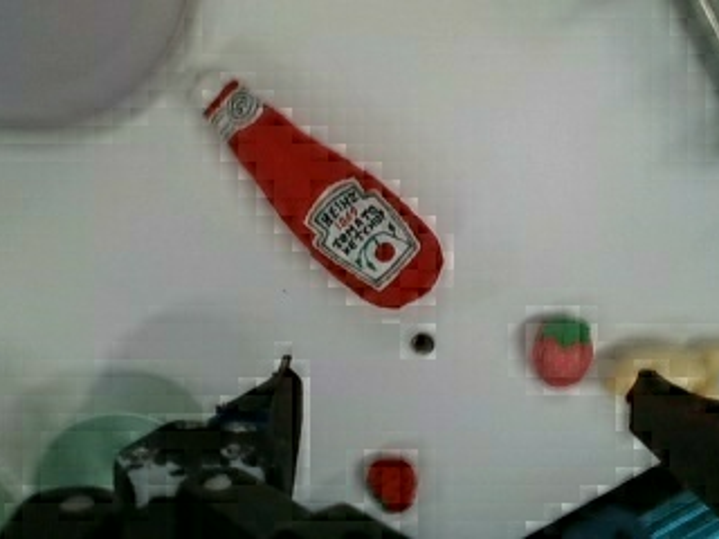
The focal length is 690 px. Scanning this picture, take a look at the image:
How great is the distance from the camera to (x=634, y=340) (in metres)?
0.46

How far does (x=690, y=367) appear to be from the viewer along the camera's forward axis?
1.539 feet

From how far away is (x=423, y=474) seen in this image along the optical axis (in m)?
0.45

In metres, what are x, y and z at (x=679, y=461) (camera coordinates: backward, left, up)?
(-0.154, -0.069, -0.041)

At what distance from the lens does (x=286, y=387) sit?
0.14 m

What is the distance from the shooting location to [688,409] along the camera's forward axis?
5.87 inches

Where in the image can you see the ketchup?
[331,203]

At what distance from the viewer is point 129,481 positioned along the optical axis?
0.345 feet

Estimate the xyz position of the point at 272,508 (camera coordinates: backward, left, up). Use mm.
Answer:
(-94, 12, -32)

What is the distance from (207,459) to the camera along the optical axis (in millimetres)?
111

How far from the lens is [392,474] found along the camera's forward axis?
17.55 inches
